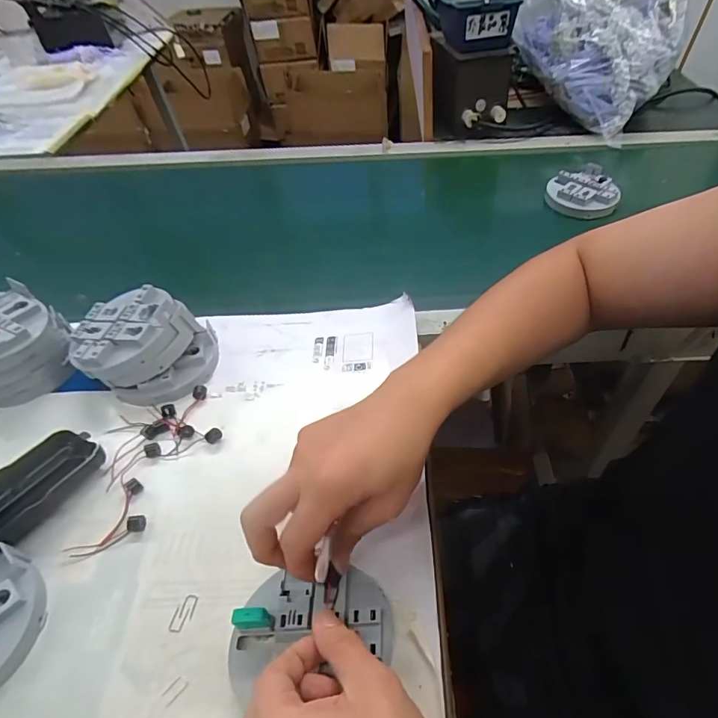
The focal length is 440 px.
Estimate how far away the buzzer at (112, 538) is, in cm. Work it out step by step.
Edge pixels: (67, 556), (147, 519)
Physical span ~ 6.8 cm
Apparent span = sqrt((147 - 67)**2 + (556 - 519)**2) = 88 px
Distance from the camera = focal length * physical span / apparent span = 440 * 6.8 / 88 = 34.0 cm
